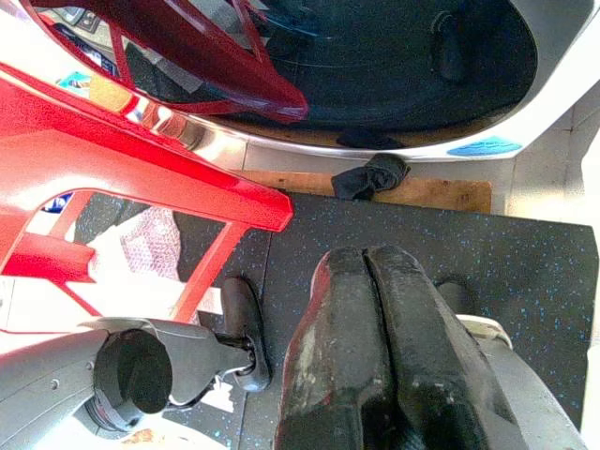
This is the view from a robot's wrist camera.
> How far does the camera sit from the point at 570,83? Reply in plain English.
Along the camera's viewing axis, the point at 570,83 is 30.1 centimeters out.
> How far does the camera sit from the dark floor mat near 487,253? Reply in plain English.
Along the camera's viewing axis, the dark floor mat near 487,253 is 57.6 centimeters out.
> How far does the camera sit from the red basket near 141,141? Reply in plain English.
Along the camera's viewing axis, the red basket near 141,141 is 40.4 centimeters out.
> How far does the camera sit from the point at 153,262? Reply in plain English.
Along the camera's viewing axis, the point at 153,262 is 79.3 centimeters out.
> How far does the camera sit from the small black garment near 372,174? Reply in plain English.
Along the camera's viewing axis, the small black garment near 372,174 is 65.3 centimeters out.
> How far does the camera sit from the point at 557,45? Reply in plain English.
Along the camera's viewing axis, the point at 557,45 is 23.9 centimeters out.
